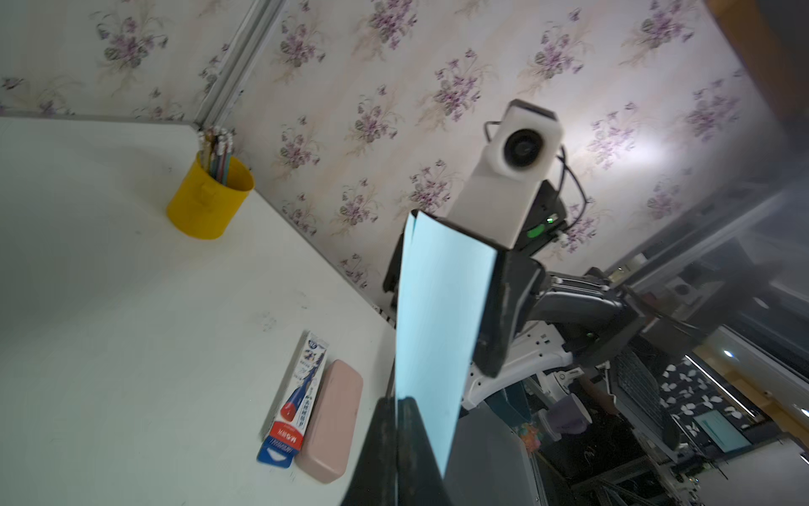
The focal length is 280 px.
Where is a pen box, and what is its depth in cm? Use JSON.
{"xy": [282, 443], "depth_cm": 37.8}
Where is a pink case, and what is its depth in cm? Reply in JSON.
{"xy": [321, 459], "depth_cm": 38.7}
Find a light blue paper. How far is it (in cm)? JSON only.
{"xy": [448, 262], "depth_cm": 10.3}
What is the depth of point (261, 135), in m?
0.769
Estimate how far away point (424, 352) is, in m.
0.105
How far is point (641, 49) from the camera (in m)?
0.631
